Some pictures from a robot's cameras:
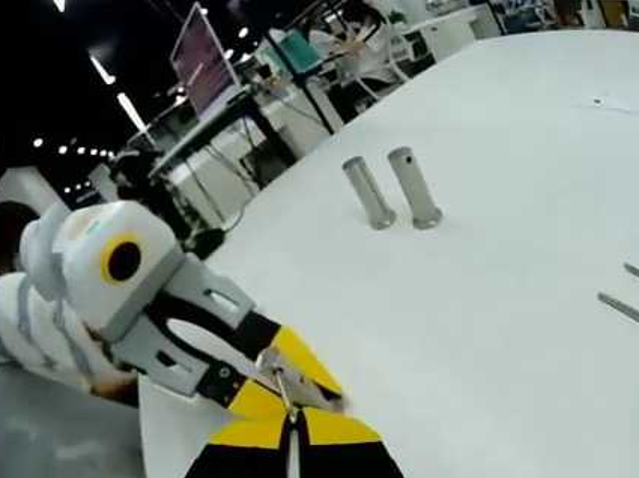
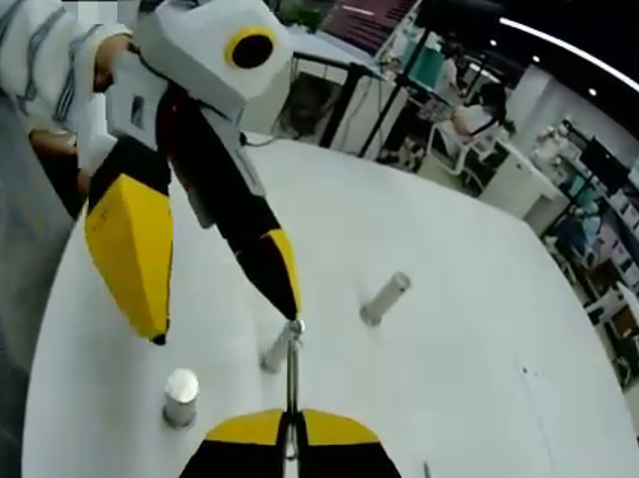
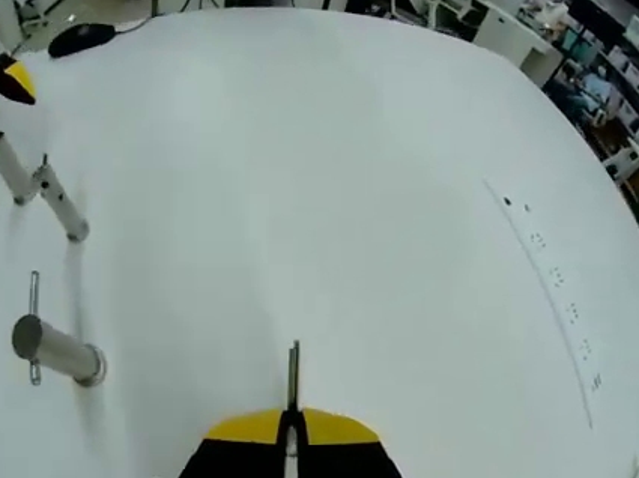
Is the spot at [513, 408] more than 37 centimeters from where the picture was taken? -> No
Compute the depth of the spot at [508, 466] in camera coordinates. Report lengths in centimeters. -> 15.7
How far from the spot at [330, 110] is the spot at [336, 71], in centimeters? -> 9.3
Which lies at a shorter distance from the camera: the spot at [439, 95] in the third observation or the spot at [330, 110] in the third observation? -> spot at [330, 110] in the third observation
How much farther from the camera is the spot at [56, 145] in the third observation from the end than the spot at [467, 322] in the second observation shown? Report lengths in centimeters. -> 320.5
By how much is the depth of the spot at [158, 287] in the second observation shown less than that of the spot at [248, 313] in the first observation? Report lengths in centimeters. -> 8.6
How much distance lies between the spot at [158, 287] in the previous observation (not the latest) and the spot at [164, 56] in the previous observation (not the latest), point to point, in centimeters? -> 10.9
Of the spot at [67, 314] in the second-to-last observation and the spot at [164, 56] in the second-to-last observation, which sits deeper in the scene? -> spot at [67, 314] in the second-to-last observation
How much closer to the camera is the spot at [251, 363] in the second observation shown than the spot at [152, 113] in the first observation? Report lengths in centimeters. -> 444.3
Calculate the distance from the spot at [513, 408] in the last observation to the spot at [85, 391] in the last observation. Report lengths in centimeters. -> 28.8
